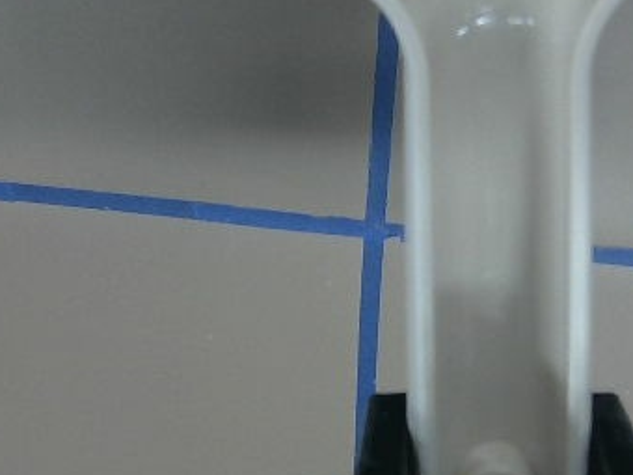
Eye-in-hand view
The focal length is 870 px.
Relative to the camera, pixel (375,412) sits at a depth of 0.146 meters.
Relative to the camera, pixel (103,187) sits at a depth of 0.435 meters.
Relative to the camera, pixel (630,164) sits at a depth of 0.380 meters.
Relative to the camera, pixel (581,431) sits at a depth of 0.139 meters.
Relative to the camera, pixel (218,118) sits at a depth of 0.410 meters.
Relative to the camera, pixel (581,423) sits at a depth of 0.139 meters.
